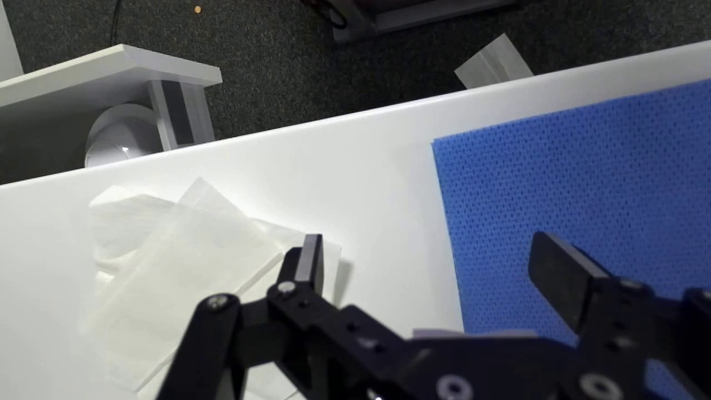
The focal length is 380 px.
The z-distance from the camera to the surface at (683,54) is 0.200 m.
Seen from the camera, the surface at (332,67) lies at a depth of 1.136 m.
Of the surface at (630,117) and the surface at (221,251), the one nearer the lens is the surface at (630,117).
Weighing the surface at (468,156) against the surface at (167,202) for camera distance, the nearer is the surface at (468,156).
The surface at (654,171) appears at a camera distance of 0.208 m.
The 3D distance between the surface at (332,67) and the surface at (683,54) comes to 1.014 m.
